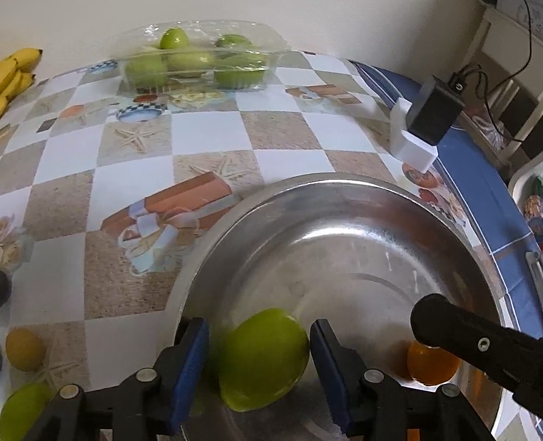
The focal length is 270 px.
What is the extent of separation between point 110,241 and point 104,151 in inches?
3.64

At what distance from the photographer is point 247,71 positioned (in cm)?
25.2

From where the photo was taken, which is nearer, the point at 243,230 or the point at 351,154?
the point at 243,230

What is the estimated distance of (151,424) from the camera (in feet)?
0.177

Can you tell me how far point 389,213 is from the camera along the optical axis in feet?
0.615

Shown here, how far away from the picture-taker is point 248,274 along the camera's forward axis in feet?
0.510

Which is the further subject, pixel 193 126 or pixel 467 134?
pixel 467 134

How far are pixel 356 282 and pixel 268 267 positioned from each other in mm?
60

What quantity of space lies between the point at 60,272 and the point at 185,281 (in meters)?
0.097

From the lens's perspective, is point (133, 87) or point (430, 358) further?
point (133, 87)

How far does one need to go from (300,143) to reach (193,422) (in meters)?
0.227

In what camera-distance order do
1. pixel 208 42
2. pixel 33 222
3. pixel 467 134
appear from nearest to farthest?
pixel 33 222 < pixel 208 42 < pixel 467 134

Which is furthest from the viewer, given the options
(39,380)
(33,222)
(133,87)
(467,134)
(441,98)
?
(467,134)

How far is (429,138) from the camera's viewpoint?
0.795 feet

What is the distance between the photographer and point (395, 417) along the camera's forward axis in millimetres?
52

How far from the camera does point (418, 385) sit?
0.444 ft

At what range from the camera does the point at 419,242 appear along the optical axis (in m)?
0.188

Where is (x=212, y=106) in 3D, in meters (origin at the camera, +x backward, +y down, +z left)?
(-0.250, -0.116, 0.057)

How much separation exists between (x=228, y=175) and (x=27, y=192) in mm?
178

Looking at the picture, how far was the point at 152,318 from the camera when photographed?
13.3 cm

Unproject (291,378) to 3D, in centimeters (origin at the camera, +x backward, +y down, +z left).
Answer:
(-10.7, 7.1, -1.0)

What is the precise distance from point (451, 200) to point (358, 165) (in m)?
0.119

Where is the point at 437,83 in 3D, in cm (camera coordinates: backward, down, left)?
(-20.2, -13.9, -16.2)
